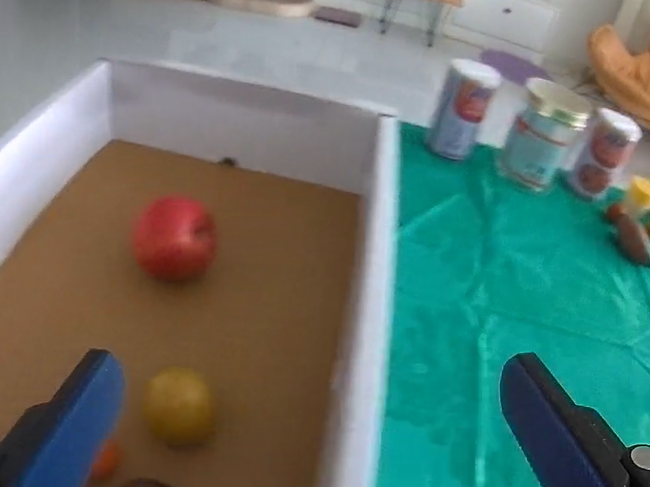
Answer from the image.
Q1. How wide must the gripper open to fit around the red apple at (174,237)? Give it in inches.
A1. Close to 2.6in.

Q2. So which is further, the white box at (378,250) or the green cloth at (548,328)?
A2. Looks like the green cloth.

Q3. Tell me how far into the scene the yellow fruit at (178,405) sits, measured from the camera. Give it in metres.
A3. About 0.255m from the camera.

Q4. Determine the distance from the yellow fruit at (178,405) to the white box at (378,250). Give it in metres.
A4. 0.154m or so.

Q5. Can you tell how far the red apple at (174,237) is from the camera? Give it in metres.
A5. Somewhere near 0.340m.

